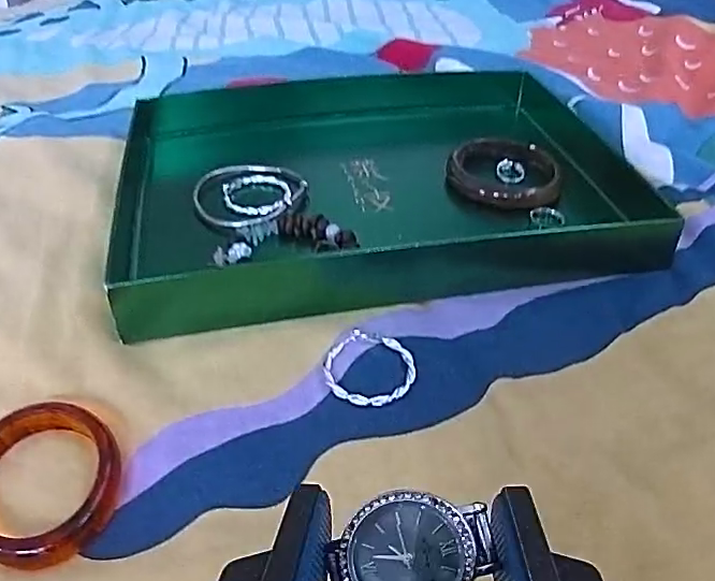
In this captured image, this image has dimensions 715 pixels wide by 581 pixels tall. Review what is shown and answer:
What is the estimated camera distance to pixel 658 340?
0.303 meters

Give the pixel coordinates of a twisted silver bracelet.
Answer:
(368, 369)

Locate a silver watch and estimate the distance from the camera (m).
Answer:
(404, 557), 0.106 m

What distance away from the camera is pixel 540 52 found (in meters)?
0.599

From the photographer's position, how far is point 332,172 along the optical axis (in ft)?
1.381

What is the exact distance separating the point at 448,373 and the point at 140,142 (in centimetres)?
27.4

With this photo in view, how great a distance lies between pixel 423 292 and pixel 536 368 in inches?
2.63

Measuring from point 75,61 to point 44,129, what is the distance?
0.608 feet

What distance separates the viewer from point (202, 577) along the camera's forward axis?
213 mm

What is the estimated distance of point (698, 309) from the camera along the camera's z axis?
31.8cm

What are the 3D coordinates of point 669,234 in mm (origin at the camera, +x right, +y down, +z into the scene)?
(170, -32, 334)

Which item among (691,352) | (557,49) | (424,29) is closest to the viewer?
(691,352)

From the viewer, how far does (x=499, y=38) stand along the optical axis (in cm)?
63.3

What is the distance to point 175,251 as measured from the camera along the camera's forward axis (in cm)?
35.5

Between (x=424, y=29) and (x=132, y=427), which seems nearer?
(x=132, y=427)

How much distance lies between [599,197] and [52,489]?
0.356 metres

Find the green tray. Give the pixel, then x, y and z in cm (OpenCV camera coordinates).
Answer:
(395, 281), at (1.8, -0.4, 31.3)

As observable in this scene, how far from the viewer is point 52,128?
483mm

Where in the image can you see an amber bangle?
[41,485]

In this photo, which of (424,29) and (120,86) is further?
(424,29)

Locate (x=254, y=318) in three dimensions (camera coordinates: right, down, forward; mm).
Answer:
(-48, 13, 307)
